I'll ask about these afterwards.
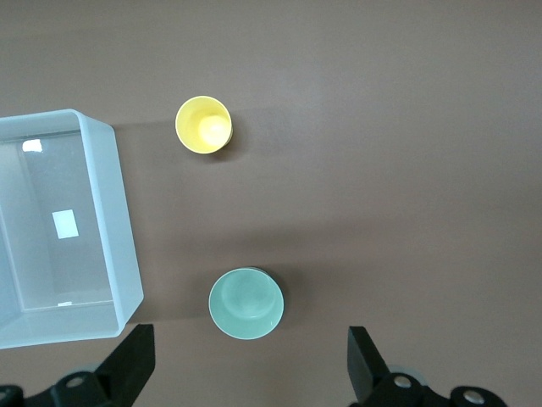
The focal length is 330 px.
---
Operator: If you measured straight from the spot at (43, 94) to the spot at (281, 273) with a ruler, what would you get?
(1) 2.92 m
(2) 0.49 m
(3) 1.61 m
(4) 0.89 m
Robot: 2
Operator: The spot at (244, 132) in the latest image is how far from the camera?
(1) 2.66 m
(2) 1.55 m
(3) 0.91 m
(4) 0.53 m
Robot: 4
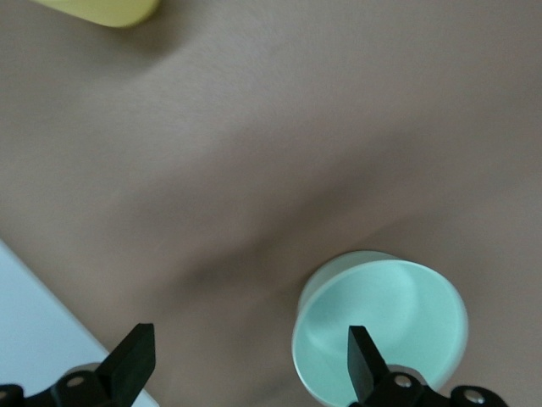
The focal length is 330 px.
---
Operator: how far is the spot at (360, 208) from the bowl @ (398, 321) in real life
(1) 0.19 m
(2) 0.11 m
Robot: 2
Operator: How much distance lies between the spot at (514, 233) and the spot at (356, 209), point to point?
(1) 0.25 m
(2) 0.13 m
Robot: 2
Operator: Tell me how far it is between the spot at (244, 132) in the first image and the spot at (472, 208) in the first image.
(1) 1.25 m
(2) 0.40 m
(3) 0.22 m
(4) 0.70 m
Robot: 2
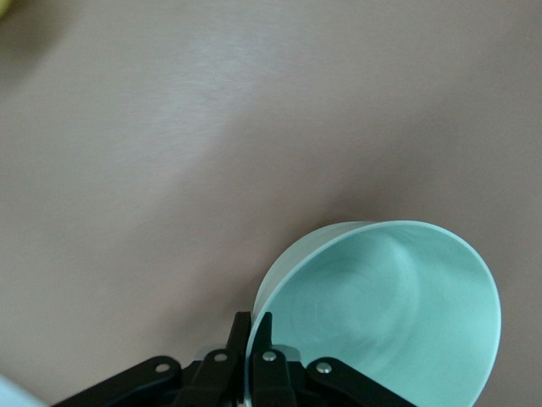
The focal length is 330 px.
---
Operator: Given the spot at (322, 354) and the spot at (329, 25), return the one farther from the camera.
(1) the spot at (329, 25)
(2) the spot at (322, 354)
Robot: 2
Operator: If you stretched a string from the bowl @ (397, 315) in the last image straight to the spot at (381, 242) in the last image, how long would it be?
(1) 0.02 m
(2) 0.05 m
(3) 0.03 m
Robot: 2
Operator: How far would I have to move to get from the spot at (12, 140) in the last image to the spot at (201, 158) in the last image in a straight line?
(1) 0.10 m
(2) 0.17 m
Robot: 1
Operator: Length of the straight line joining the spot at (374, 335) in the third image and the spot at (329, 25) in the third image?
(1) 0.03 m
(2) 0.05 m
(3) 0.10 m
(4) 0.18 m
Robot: 4
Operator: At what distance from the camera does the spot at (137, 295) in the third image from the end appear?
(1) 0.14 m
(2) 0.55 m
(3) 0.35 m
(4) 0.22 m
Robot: 2
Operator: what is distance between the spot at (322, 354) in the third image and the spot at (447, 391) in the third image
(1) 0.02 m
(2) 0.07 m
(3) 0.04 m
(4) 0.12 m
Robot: 2
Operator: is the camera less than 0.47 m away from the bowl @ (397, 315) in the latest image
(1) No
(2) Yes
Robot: 2
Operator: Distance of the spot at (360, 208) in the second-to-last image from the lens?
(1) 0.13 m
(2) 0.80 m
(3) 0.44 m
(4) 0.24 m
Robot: 4
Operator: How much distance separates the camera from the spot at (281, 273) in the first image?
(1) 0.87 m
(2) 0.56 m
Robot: 2
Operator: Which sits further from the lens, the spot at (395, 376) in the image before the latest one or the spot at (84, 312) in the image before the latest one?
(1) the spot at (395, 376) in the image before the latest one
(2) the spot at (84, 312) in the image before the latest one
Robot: 2
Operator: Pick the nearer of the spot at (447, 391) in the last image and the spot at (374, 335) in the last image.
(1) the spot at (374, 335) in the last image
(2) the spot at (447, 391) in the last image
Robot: 2
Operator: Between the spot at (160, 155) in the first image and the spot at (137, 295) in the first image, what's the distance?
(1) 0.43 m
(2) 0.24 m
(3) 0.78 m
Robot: 2
